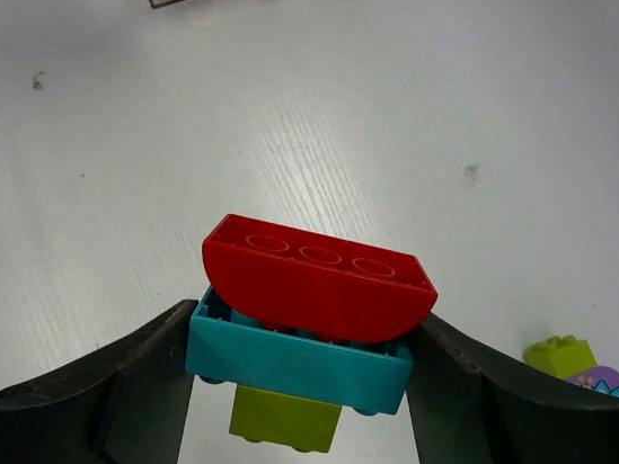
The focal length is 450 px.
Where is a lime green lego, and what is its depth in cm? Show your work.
Location: (284, 419)
Endpoints: (234, 410), (333, 431)
Size in pixels = √((333 - 234)² + (431 - 410)²) = 101 px
Actual size ≈ 3.0 cm
Depth = focal length × actual size / size in pixels = 450 × 3.0 / 101 = 13.4 cm
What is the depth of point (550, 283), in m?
0.346
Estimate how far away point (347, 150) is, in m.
0.357
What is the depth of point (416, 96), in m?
0.375
